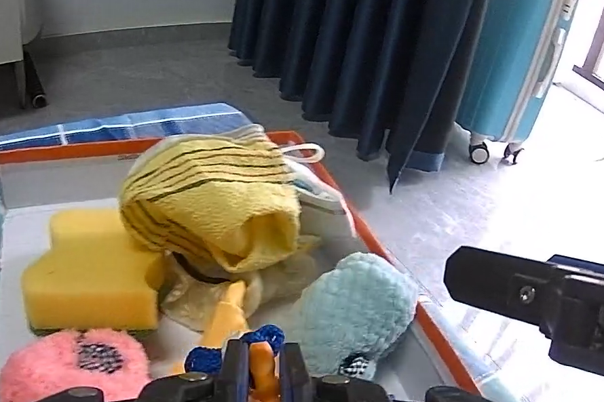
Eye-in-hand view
> Does a 10 centimeters opening suffice to grasp the yellow striped cloth at [199, 196] across its width? Reply YES or NO.
YES
> Looking at this photo, what's the depth of the yellow striped cloth at [199, 196]?
21.8 centimeters
